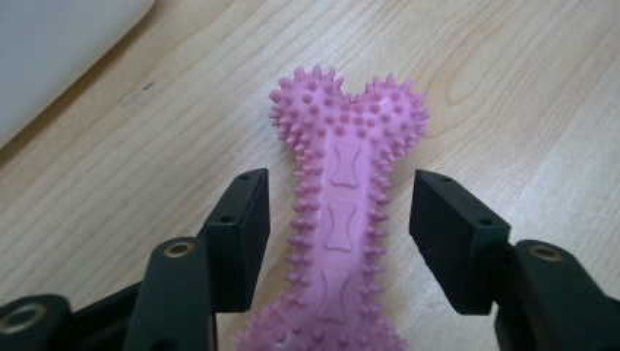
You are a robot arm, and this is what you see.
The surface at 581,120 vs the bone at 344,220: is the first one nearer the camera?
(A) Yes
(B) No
B
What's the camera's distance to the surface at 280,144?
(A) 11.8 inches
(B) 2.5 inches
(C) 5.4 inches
C
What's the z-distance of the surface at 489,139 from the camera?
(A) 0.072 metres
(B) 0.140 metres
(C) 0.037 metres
B
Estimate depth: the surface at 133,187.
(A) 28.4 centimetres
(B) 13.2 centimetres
B
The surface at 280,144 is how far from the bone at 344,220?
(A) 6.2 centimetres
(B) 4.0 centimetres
A
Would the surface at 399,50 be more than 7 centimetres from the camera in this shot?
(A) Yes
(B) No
A
